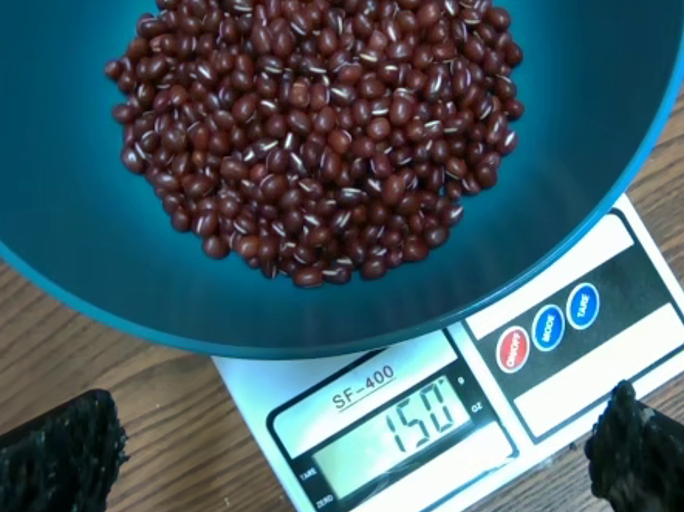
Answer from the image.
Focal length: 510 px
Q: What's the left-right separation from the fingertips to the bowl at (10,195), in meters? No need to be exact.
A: left 0.08 meters
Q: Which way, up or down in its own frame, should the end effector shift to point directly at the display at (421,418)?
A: down
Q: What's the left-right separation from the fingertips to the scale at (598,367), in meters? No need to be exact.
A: right 0.08 meters
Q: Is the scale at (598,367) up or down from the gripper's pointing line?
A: down
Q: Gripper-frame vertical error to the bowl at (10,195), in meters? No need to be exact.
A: up 0.03 meters
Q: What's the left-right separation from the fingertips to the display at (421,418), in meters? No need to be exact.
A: right 0.02 meters
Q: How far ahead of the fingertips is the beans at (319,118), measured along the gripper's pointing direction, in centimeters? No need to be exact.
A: 7 centimeters
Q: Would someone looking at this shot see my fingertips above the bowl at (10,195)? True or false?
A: false
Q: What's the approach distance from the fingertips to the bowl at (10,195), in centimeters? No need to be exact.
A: 3 centimeters
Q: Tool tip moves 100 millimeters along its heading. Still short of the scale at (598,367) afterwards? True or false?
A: false
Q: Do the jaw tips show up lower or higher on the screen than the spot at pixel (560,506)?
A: higher
